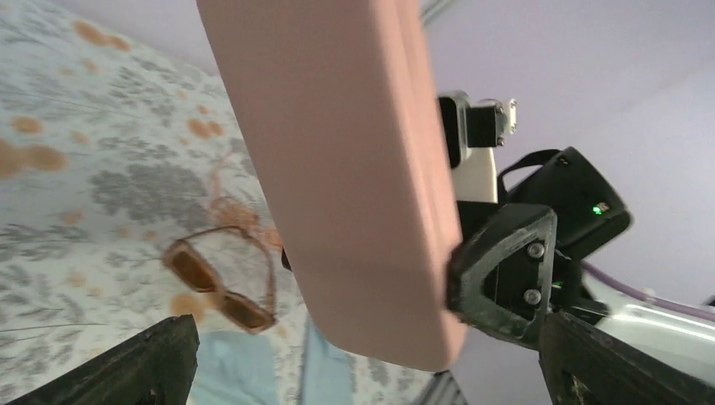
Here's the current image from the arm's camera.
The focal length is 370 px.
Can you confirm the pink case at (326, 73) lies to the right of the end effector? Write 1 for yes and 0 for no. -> 0
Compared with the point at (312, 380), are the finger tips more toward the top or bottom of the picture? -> top
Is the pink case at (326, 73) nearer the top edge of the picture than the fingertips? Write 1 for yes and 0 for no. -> 1
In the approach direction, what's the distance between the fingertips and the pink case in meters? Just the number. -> 0.043
